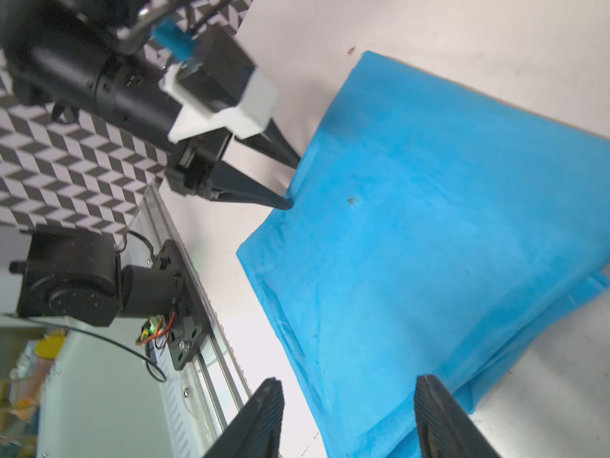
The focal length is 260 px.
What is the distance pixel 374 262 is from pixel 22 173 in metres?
0.593

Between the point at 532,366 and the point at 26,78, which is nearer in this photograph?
the point at 532,366

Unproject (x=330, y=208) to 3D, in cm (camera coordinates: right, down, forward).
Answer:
(2.3, -1.6, 22.2)

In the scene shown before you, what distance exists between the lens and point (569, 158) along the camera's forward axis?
0.135 meters

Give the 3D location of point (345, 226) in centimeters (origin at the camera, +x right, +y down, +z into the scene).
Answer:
(3.4, -0.1, 20.8)

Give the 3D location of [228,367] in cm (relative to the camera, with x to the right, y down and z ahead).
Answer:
(-7.8, 13.4, 26.9)

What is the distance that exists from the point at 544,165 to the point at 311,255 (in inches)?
6.52

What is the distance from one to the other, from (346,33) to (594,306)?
28.7 centimetres

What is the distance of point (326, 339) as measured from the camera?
0.641 ft

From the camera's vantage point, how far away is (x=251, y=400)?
7.9 centimetres

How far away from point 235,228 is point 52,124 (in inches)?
14.82

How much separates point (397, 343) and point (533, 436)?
74 mm

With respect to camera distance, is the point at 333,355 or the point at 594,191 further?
the point at 333,355

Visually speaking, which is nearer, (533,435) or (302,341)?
(533,435)

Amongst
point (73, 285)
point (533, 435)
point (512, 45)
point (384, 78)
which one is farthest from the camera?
point (73, 285)

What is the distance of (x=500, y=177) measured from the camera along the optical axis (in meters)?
0.152

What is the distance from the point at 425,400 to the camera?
8.1 cm

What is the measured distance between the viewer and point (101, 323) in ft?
0.983

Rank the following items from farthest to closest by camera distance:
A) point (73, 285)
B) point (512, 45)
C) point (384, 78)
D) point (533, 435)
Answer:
point (73, 285), point (384, 78), point (512, 45), point (533, 435)

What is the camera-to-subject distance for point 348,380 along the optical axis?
17.7 cm

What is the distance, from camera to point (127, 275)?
32.3 cm

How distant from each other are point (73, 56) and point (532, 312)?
12.42 inches

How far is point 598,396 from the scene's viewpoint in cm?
11.0
